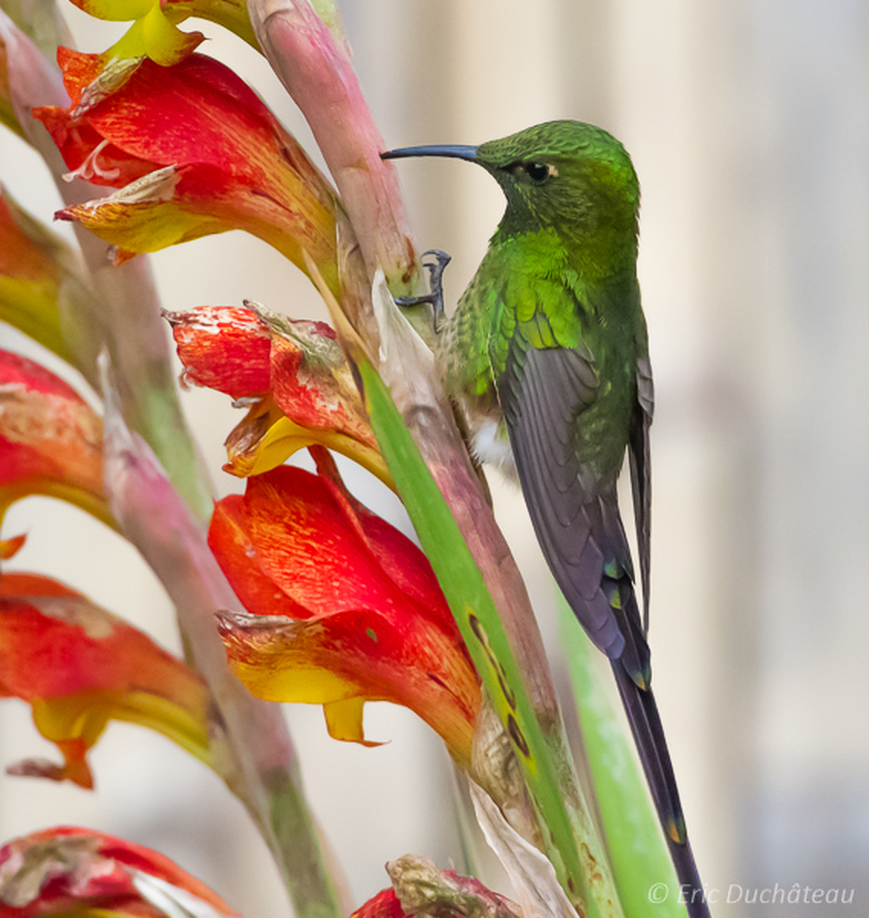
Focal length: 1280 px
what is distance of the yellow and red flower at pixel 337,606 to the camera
0.195 meters
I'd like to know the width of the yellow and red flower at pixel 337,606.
0.034 meters
